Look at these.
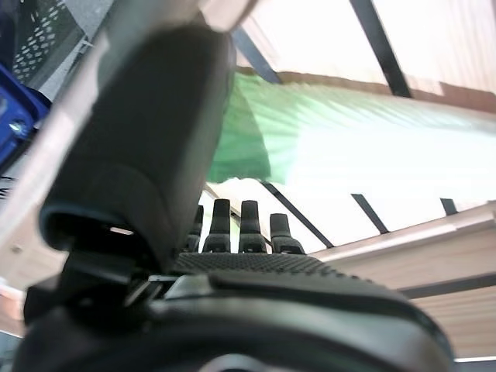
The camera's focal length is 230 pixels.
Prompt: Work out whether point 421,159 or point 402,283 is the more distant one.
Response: Point 402,283.

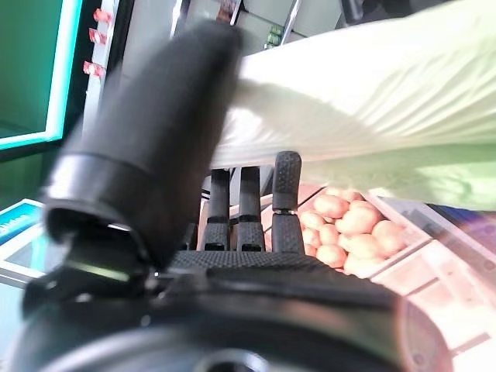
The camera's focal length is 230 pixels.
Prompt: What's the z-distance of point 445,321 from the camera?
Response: ~0.385 metres.

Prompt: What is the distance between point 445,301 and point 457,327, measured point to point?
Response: ~0.043 metres.

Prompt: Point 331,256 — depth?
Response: ~0.554 metres.

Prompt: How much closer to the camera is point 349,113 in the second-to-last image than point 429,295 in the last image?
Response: 0.228 metres.

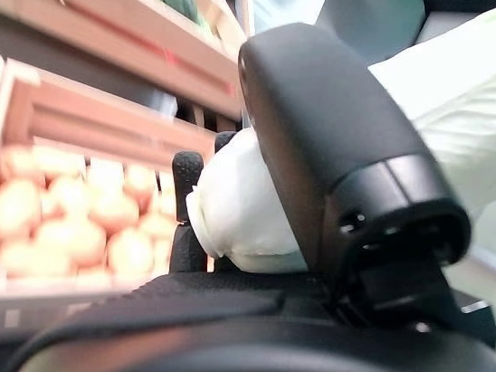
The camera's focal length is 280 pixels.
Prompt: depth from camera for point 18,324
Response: ~0.301 metres.

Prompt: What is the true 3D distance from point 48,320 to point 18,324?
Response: ~0.027 metres.

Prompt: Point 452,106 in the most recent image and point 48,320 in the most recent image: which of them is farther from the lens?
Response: Point 48,320 in the most recent image.

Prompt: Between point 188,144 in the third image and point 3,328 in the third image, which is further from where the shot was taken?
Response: Point 188,144 in the third image.

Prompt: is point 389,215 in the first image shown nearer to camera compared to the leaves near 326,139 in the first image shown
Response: No.

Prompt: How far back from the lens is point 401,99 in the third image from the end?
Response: ~0.188 metres.

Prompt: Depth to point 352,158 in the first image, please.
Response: ~0.203 metres.

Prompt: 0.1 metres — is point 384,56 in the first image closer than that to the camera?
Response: No.

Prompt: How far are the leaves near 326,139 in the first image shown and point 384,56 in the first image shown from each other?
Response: ~0.074 metres.

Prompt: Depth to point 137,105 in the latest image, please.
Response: ~0.581 metres.

